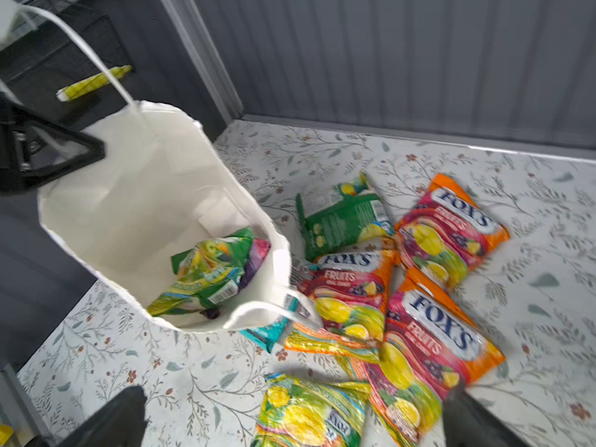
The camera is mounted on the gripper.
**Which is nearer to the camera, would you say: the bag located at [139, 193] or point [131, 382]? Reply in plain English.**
Pretty sure it's the bag located at [139, 193].

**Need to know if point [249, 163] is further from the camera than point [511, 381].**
Yes

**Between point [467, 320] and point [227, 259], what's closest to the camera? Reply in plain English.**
Point [467, 320] is nearer the lens.

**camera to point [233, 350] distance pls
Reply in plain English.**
Somewhere near 17.6 inches.

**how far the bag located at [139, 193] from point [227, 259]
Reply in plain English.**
Somewhere around 5.3 inches.

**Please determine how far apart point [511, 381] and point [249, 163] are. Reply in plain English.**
It comes to 23.1 inches.

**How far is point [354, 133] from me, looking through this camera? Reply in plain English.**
Its depth is about 25.3 inches.

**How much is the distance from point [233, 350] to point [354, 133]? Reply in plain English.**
Somewhere around 18.2 inches.

